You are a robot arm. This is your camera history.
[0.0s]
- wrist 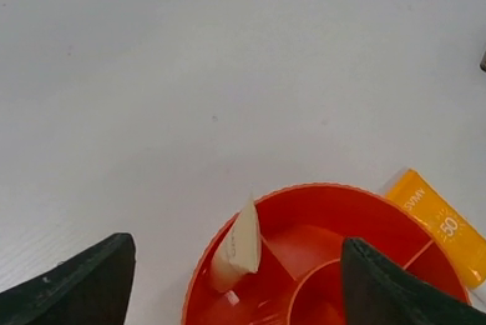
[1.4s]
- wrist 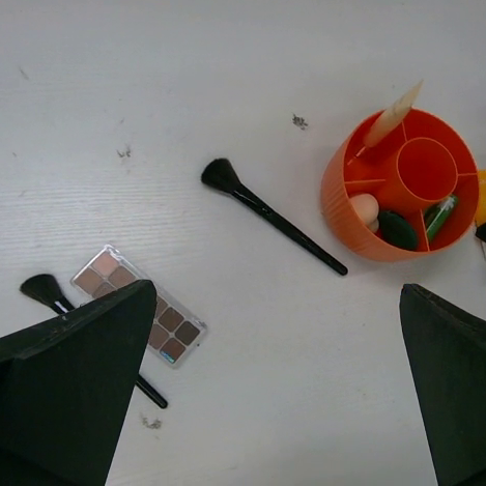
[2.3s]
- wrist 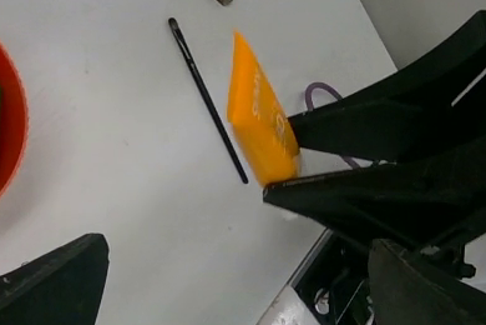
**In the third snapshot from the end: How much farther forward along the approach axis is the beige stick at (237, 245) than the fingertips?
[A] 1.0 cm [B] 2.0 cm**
B

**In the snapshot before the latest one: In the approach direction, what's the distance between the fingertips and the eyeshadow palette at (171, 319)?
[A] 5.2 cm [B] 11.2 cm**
B

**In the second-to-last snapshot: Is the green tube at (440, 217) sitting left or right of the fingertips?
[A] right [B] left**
A

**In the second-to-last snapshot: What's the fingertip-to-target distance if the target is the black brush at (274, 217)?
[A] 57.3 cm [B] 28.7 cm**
B

